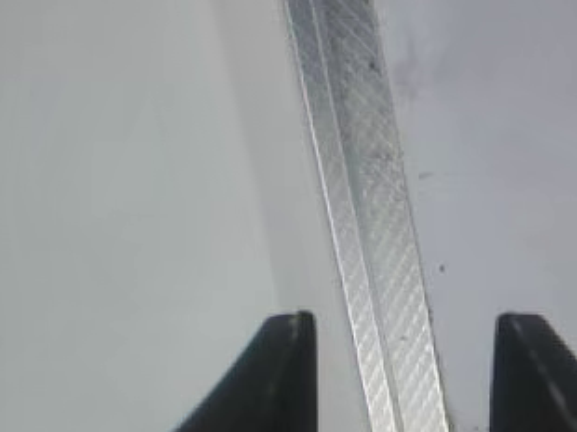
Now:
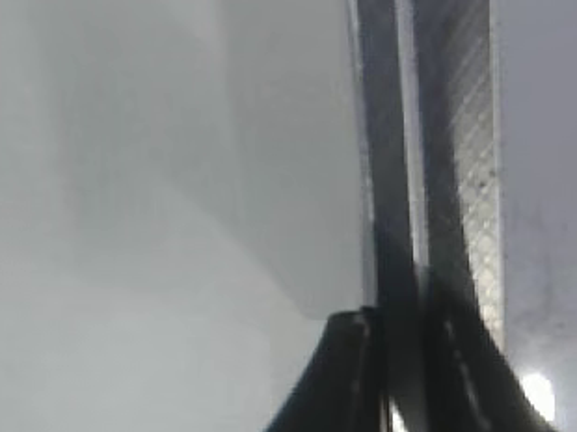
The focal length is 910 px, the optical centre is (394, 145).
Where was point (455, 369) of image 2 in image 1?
on the gripper
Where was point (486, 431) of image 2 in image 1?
on the gripper
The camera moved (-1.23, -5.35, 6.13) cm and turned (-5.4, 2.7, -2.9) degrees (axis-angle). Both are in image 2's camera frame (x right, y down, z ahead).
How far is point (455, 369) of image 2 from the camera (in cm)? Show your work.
Match in image 1: it moves with the camera, so can't triangulate
Estimated depth ≈ 10.0 cm
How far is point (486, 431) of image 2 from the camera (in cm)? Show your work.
Match in image 1: it moves with the camera, so can't triangulate
Estimated depth ≈ 8.7 cm
